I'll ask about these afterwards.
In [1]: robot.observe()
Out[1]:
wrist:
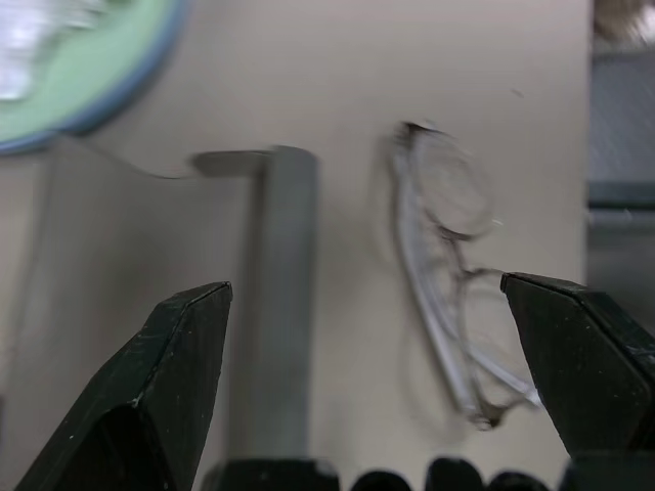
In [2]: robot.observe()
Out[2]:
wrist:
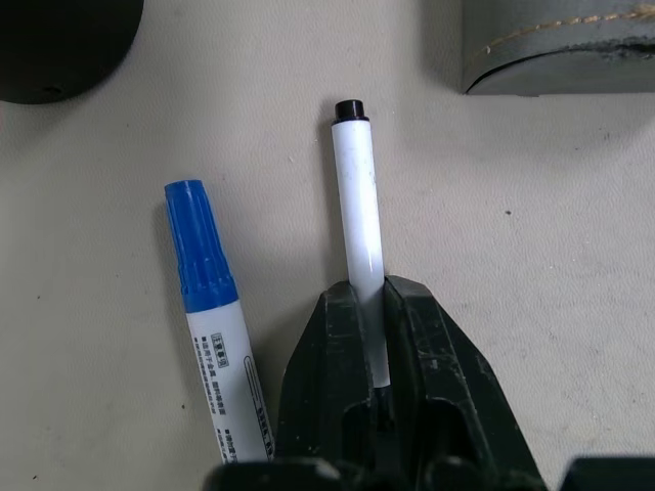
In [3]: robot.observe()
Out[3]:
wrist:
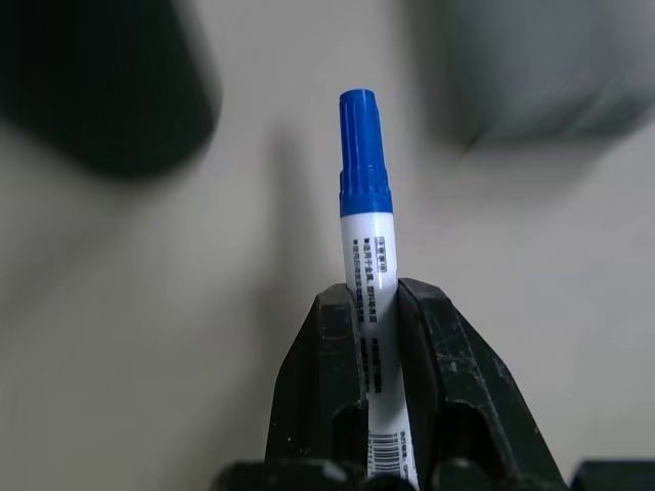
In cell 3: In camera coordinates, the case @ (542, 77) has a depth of 12.0 cm.
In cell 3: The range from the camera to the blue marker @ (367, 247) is 9.3 cm.
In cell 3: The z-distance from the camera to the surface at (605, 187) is 13.0 cm.
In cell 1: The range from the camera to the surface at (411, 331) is 17.2 cm.
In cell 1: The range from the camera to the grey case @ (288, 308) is 15.8 cm.
